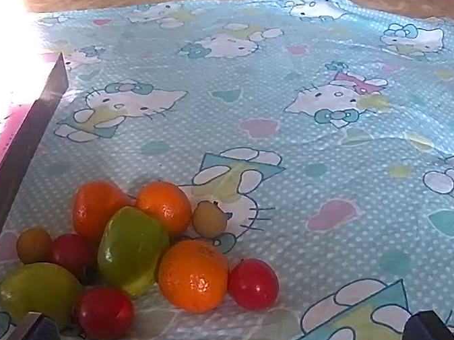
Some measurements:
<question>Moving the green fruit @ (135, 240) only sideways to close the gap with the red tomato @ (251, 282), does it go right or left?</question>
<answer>right</answer>
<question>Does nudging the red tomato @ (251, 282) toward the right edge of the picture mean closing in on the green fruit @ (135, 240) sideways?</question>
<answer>no</answer>
